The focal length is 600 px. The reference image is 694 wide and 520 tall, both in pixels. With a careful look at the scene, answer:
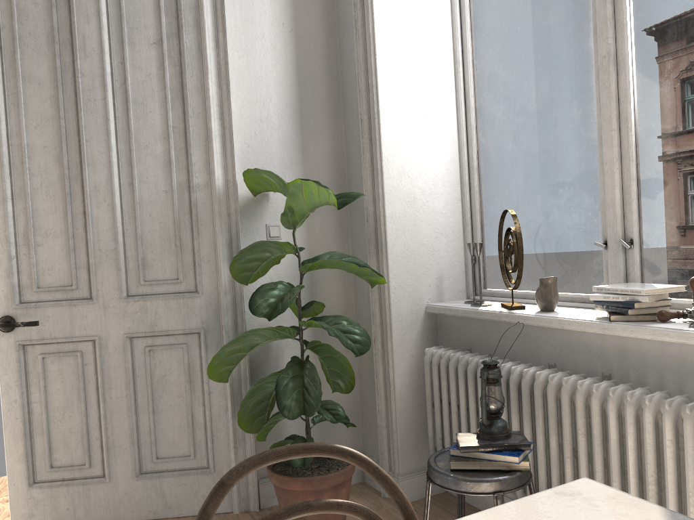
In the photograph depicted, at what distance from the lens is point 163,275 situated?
2.87 meters

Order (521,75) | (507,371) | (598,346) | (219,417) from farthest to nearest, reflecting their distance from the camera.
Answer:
(219,417), (521,75), (507,371), (598,346)

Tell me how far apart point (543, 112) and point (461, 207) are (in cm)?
65

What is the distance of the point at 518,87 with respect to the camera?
108 inches

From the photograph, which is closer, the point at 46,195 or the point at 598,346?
the point at 598,346

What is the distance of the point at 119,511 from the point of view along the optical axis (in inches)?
113

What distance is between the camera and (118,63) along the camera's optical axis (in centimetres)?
282

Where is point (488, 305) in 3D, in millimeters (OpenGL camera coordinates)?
(640, -180, -2709)

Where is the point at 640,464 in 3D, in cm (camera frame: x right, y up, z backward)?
(91, -62, -187)

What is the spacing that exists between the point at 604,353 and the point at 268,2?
2237 mm

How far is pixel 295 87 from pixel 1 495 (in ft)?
8.95

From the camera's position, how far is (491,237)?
2.96m

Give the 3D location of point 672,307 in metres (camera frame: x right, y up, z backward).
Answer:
(1.15, -0.15, -2.12)

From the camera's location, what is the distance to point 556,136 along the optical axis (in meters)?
2.55

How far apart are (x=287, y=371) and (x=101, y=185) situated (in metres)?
1.25

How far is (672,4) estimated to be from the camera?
2.07m

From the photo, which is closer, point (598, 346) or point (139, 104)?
point (598, 346)

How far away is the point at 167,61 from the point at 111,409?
5.45 ft

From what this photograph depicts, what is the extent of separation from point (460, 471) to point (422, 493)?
1.13m

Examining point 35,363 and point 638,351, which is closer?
point 638,351

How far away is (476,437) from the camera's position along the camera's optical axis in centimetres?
198

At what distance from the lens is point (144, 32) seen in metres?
2.83

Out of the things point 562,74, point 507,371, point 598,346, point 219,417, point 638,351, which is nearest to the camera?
point 638,351
